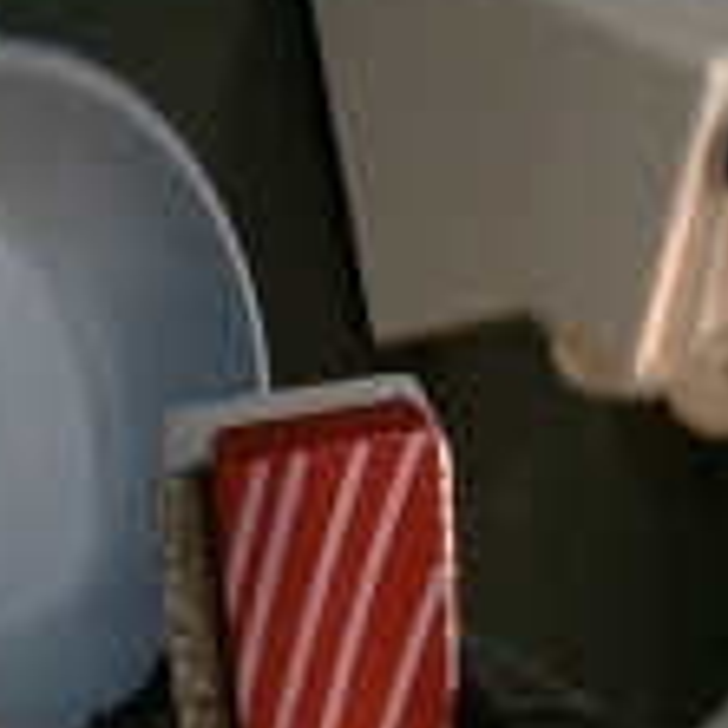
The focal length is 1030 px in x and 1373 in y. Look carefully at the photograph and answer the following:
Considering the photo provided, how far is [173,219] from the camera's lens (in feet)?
0.980

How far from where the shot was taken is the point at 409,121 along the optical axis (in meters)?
0.358

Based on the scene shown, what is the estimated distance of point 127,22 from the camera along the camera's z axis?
1.072 ft

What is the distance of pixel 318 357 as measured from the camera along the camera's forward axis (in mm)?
369

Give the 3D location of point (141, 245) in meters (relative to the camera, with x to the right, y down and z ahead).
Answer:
(-0.065, -0.025, 0.300)

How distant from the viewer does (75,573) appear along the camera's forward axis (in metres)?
0.291

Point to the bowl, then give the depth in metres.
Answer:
(9, 383), 0.291 metres

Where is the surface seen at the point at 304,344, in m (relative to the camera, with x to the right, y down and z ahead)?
(-0.021, -0.005, 0.365)

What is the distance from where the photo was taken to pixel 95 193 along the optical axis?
0.966 ft

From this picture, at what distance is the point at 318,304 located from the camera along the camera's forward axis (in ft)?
1.215

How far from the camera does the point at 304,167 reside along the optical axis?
0.370 metres
